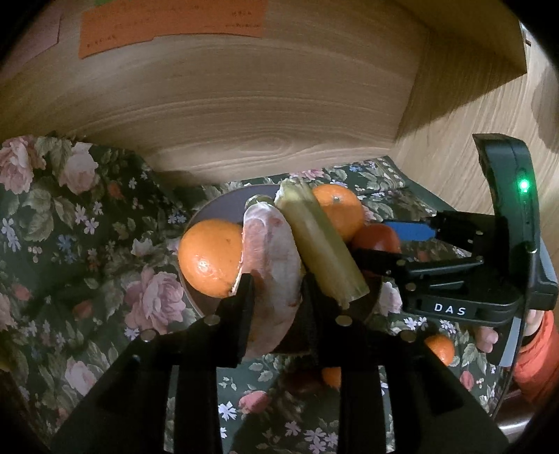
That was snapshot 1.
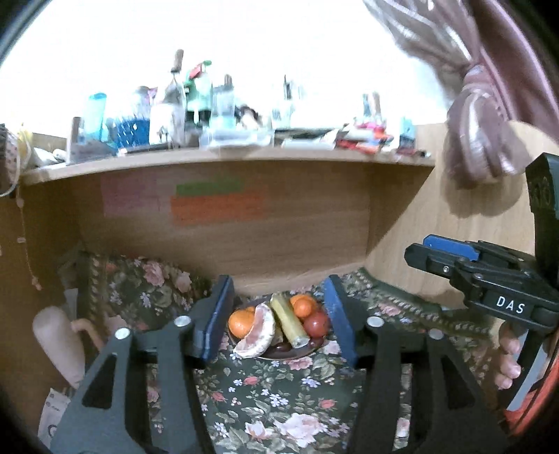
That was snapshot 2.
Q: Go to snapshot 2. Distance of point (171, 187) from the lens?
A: Approximately 41.3 centimetres
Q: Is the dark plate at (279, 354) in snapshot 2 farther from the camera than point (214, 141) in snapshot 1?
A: Yes
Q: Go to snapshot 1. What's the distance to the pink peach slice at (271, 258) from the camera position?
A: Approximately 12.9 centimetres
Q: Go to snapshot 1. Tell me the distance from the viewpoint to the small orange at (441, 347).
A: Approximately 12.0 centimetres
